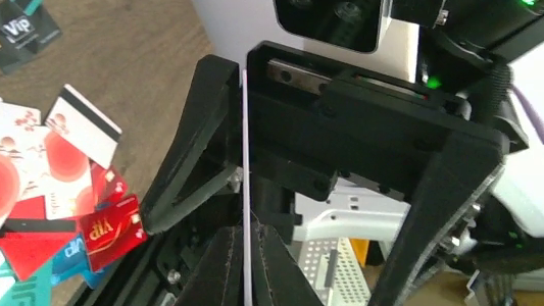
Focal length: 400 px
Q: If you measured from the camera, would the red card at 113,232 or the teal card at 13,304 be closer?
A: teal card
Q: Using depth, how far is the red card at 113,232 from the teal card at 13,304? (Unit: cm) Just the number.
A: 11.5
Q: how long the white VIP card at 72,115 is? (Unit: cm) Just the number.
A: 8.3
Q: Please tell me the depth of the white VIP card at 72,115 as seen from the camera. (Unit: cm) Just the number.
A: 40.5
